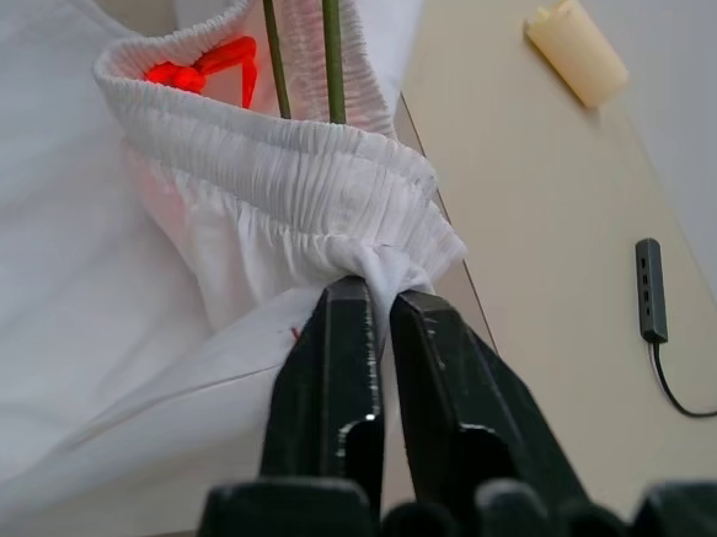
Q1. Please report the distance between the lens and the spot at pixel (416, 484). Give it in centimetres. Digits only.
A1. 7.4

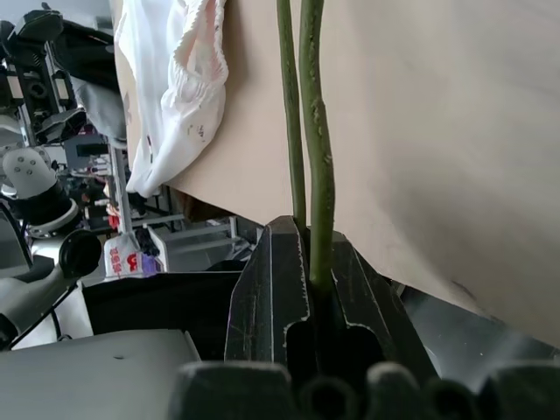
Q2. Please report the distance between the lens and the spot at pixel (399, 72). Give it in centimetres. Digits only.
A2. 11.2

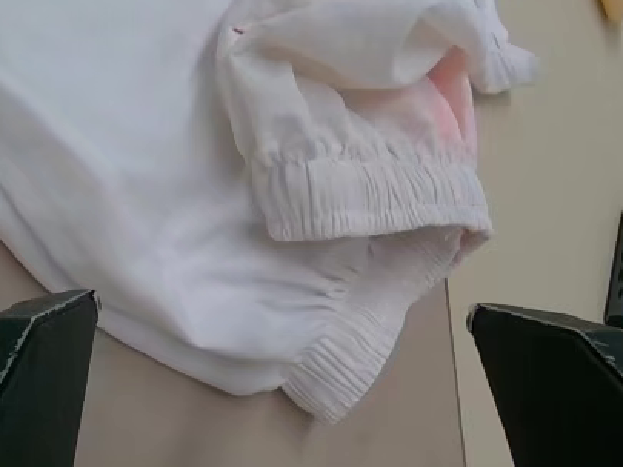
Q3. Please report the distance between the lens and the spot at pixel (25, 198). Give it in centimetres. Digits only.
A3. 12.6

